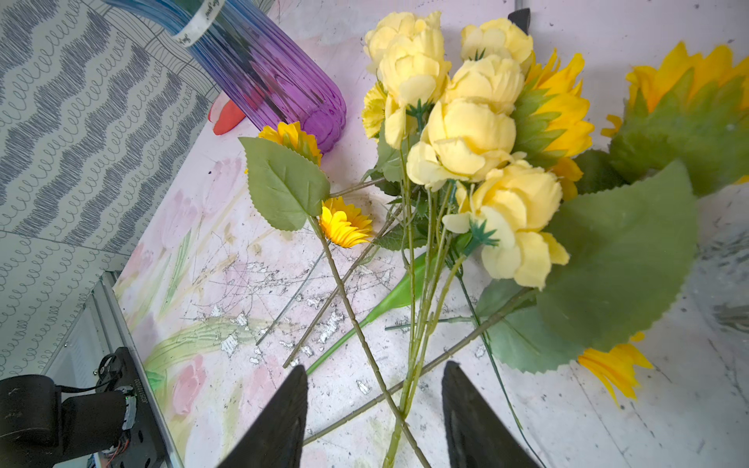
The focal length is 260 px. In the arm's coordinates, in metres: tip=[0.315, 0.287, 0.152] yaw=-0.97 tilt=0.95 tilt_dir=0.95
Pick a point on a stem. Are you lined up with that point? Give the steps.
Stem: at (313, 220)
Spot straight below the gripper: (445, 363)
Gap right in the picture ≈ -0.103 m
Gap up in the picture ≈ 0.114 m
Picture right, in the arm's axes = (cos(yaw), sin(yaw)) = (cos(-0.97), sin(-0.97)) = (0.565, -0.825)
Picture up, in the arm's axes = (-sin(yaw), cos(yaw)) = (0.825, 0.565)
Move = gap right · picture right + gap up · picture up = -0.103 · (0.565, -0.825) + 0.114 · (0.825, 0.565) = (0.036, 0.149) m
Goal = tip + move = (0.315, 0.287) + (0.036, 0.149) = (0.351, 0.436) m
Distance to move = √(0.036² + 0.149²) = 0.153 m
Lined up (within 0.02 m)? 0.153 ≥ 0.02, so no
